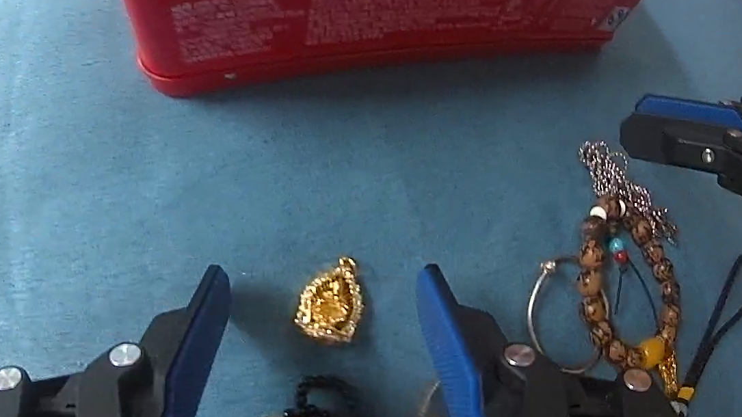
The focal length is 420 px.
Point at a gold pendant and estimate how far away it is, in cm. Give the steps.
Location: (329, 312)
Endpoints: (303, 289), (364, 309)
Apparent size = sqrt((364 - 303)^2 + (309 - 289)^2) = 64 px
Real size ≈ 2.1 cm
Depth = focal length * real size / apparent size = 420 * 2.1 / 64 = 13.8 cm
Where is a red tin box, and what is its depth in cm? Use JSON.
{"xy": [377, 25], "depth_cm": 14.6}
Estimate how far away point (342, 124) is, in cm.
15.8
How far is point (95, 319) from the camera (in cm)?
11.8
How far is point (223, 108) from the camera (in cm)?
15.5
